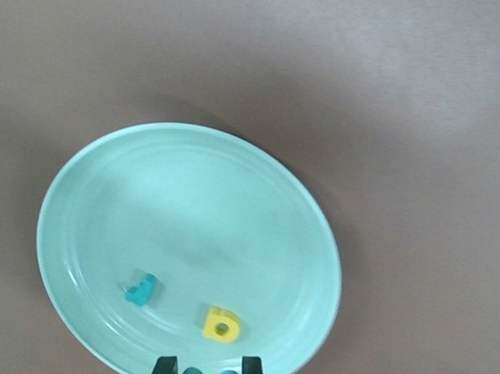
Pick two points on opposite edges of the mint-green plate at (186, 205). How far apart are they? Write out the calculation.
True size ~ 19.4 cm
Edges: (38, 226), (340, 291)
Apparent size = sqrt((340 - 38)**2 + (291 - 226)**2) = 309 px
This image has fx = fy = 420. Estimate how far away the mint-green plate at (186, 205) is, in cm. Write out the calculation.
Distance = focal length * true size / apparent size = 420 * 19.4 / 309 = 26.4 cm
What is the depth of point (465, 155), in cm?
23.4
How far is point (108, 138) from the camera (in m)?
0.236
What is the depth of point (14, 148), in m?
0.278
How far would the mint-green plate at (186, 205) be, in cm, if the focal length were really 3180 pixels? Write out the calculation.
Distance = focal length * true size / apparent size = 3180 * 19.4 / 309 = 199.7 cm
